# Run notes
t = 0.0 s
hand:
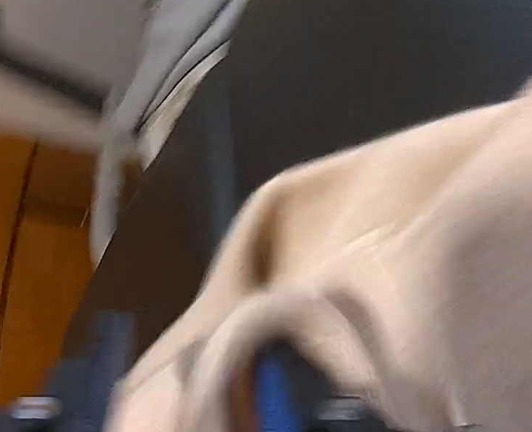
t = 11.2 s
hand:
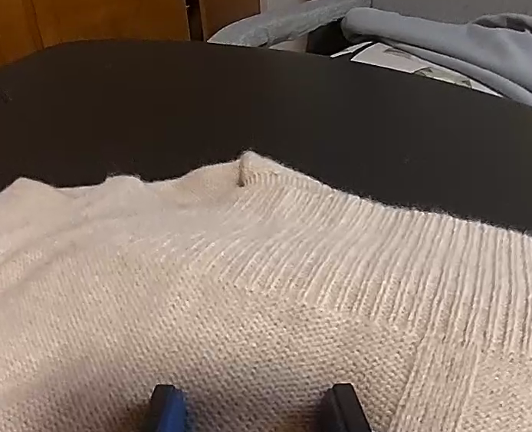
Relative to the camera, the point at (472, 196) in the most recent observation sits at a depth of 25.0 centimetres.
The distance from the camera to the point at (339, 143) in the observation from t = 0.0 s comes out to 18.1 centimetres.
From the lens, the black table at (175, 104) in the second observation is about 39.6 centimetres away.
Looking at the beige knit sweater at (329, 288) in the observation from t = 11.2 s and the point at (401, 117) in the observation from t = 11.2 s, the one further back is the point at (401, 117) in the observation from t = 11.2 s.
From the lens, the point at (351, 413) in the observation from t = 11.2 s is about 9.4 centimetres away.
